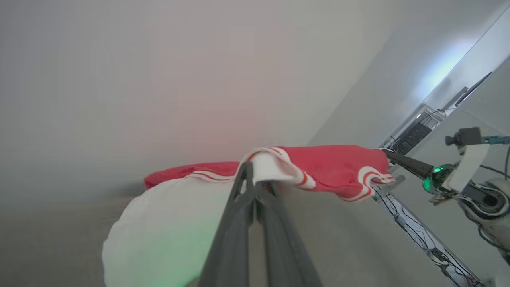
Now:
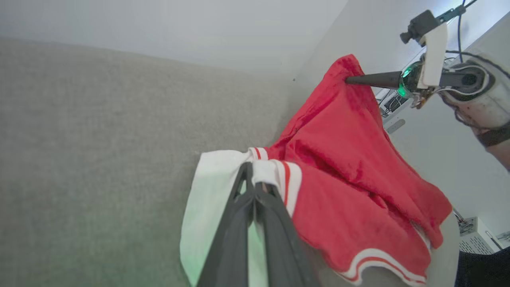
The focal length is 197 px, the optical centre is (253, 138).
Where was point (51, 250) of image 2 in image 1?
out of view
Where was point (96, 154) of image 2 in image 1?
out of view
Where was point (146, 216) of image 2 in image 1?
out of view
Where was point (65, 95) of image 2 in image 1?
out of view
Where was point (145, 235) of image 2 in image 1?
out of view
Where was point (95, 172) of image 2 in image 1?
out of view
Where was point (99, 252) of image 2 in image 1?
out of view
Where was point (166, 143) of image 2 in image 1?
out of view
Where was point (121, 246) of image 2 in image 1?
out of view
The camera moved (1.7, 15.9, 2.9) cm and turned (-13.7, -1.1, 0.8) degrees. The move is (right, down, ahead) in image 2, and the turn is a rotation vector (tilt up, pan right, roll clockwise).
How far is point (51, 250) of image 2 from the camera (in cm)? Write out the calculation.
Match in image 1: out of view, so can't triangulate
Depth ≈ 10.7 cm
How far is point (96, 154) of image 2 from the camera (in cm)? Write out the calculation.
Match in image 1: out of view, so can't triangulate
Depth ≈ 15.6 cm
